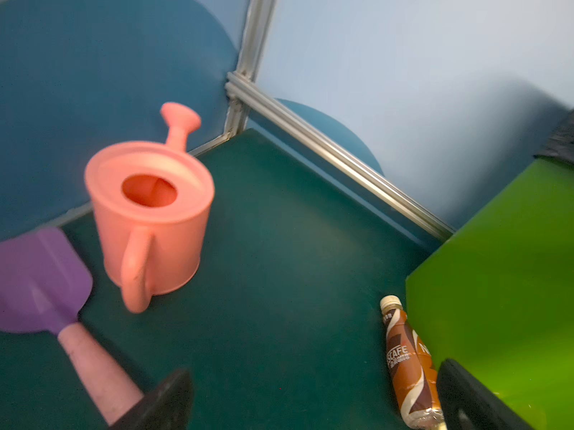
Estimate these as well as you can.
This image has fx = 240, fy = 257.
range to the brown bottle at column 405, row 357 from gripper tips: 26.0 cm
